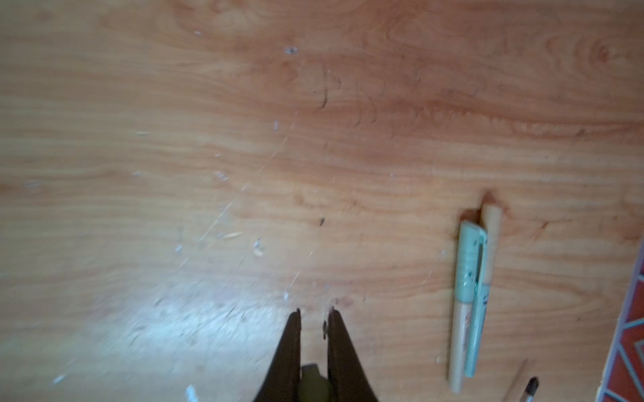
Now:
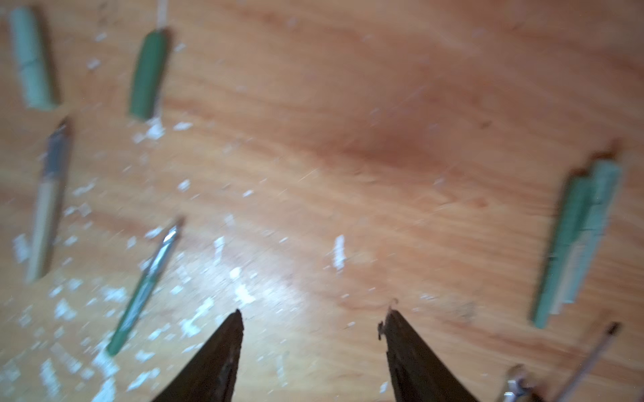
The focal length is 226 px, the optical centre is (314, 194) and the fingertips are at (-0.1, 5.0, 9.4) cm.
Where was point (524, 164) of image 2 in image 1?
[382, 248]
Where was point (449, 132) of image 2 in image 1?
[279, 243]
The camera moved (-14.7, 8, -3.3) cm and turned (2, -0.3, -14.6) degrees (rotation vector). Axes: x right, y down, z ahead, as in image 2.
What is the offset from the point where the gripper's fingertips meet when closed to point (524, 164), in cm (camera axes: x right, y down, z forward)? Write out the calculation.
In image 1: (382, 248)
Lens distortion: small
With the camera's turn undone = (382, 248) rotated by (-2, 0.3, 14.6) degrees = (367, 272)
Parallax in x = 367 − 524 = -157 px
Pixels from centre = 367 − 314 = 53 px
Depth = (focal length × move right − pixels from centre × move ahead) / parallax = (226 × (-14.7) − 53 × (-3.3)) / (-157) = (-3322.2 − (-174.9)) / (-157) = -3147.3 / (-157) = 20.0 cm
Right of the camera ≈ 18.6 cm
Down from the camera ≈ -2.5 cm
Offset = (right, down, depth) − fingertips = (18.6, -2.5, 20.0) − (-0.1, 5.0, 9.4) = (18.7, -7.5, 10.6) cm
Between the fingers? no
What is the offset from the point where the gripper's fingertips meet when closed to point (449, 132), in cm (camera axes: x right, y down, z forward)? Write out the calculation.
In image 1: (279, 243)
Lens distortion: small
With the camera's turn undone = (279, 243) rotated by (-2, 0.3, 14.6) degrees = (268, 241)
Parallax in x = 268 − 449 = -181 px
Pixels from centre = 268 − 314 = -46 px
Depth = (focal length × move right − pixels from centre × move ahead) / parallax = (226 × (-14.7) − (-46) × (-3.3)) / (-181) = (-3322.2 − 151.8) / (-181) = -3474 / (-181) = 19.2 cm
Right of the camera ≈ 11.5 cm
Down from the camera ≈ -5.0 cm
Offset = (right, down, depth) − fingertips = (11.5, -5.0, 19.2) − (-0.1, 5.0, 9.4) = (11.6, -10.0, 9.8) cm
Between the fingers? no
